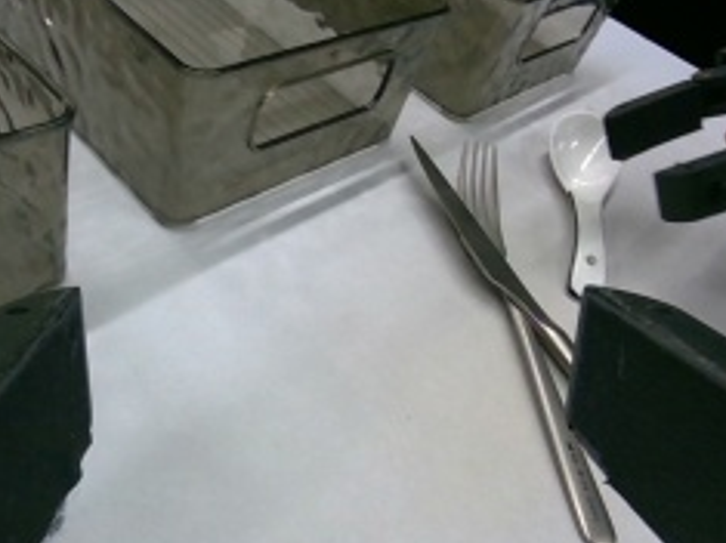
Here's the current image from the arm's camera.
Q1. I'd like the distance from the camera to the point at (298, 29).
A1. 38.5 centimetres

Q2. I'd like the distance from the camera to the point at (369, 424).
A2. 24.3 centimetres

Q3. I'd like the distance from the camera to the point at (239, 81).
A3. 23.9 centimetres

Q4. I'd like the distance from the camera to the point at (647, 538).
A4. 25.0 centimetres

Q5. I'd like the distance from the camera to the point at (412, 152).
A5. 36.9 centimetres

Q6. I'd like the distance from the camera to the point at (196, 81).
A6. 22.6 centimetres

